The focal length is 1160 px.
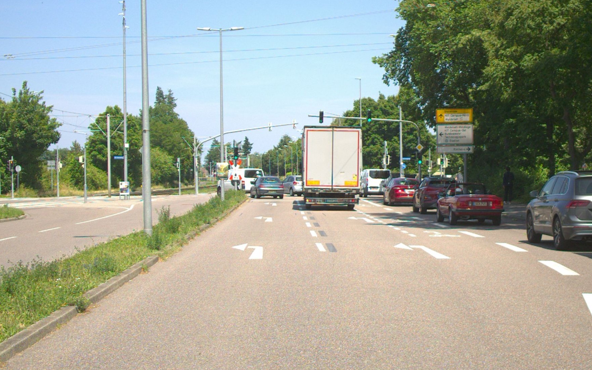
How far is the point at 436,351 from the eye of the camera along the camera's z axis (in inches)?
389

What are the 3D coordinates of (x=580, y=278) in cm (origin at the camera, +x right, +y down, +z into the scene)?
(421, 138, 1709)

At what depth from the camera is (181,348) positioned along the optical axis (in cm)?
1017

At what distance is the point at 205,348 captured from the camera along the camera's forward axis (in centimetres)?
1010

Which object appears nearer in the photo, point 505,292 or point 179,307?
point 179,307

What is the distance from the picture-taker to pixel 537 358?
31.5ft

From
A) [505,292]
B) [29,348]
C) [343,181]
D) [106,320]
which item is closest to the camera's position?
[29,348]

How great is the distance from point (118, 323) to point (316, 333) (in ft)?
7.20

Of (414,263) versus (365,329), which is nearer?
(365,329)

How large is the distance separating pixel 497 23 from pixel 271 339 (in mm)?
47896

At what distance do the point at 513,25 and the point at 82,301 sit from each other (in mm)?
40897

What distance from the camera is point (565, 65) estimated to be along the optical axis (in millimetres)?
46594

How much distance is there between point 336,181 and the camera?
168ft

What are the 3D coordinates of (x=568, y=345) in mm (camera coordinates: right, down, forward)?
(2407, 1414, 10205)

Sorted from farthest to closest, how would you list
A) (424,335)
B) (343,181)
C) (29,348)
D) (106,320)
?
1. (343,181)
2. (106,320)
3. (424,335)
4. (29,348)

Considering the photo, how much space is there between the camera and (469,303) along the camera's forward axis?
13654 mm

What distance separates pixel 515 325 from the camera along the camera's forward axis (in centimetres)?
1166

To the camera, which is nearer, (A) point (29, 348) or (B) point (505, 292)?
(A) point (29, 348)

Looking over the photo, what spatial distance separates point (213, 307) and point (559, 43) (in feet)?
132

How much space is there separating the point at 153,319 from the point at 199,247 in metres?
12.4

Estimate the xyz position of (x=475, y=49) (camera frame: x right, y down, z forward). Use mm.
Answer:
(9181, -6902, 59119)

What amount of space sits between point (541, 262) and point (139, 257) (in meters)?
7.00

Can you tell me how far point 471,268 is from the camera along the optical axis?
1877cm
